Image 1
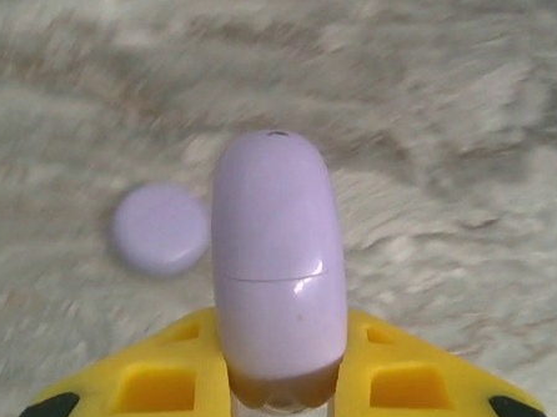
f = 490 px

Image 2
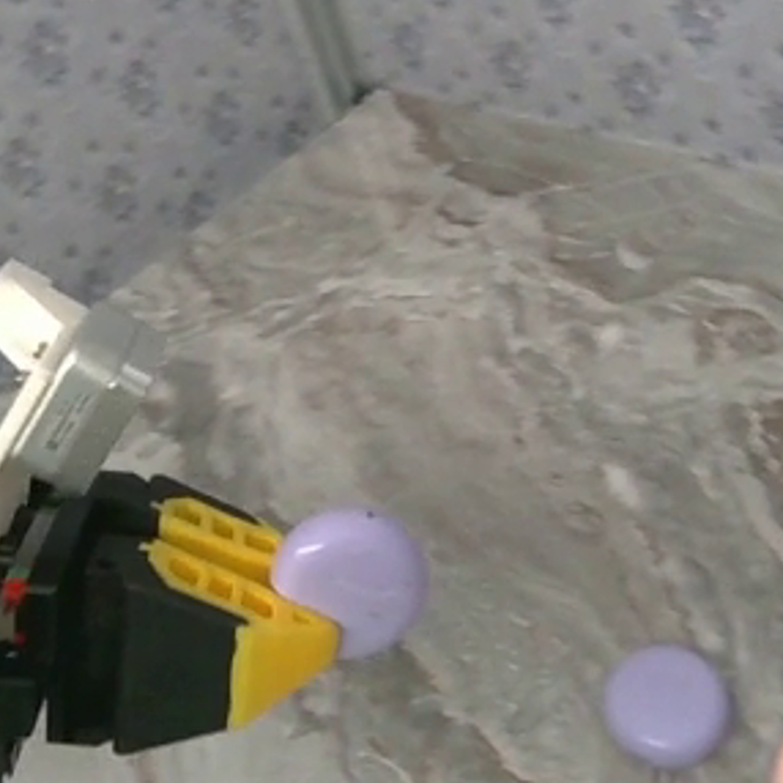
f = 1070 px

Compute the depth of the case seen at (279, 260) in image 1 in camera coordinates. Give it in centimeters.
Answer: 6.7 cm
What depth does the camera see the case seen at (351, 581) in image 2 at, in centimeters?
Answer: 32.4 cm
